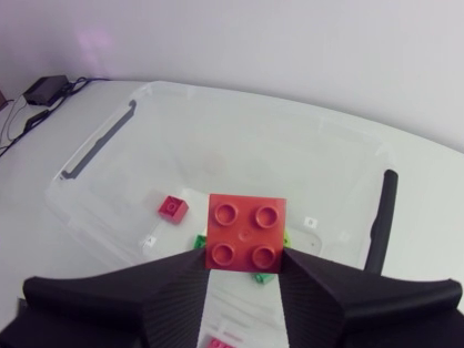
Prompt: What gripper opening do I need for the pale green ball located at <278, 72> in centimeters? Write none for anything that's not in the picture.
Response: none

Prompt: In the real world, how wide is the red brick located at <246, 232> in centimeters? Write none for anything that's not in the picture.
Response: 3.1 cm

